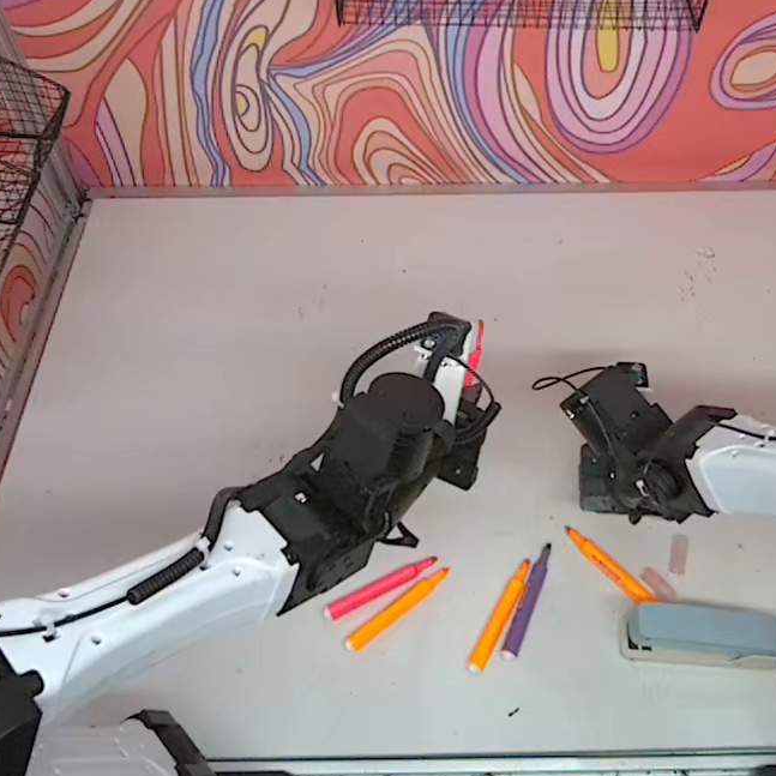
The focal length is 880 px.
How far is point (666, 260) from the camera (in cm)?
117.9
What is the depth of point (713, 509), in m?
0.669
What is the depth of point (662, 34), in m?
1.118
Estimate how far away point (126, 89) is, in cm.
114.0
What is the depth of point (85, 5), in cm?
105.2
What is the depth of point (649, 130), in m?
1.222
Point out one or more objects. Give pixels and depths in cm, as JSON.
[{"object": "orange highlighter", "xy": [486, 645], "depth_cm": 83.5}, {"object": "grey pencil case", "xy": [679, 632], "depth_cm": 79.5}, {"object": "orange highlighter", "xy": [397, 608], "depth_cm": 85.9}, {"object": "purple pen", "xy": [519, 620], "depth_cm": 84.8}]
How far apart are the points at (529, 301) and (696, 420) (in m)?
0.430
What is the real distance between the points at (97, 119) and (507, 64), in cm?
55.4
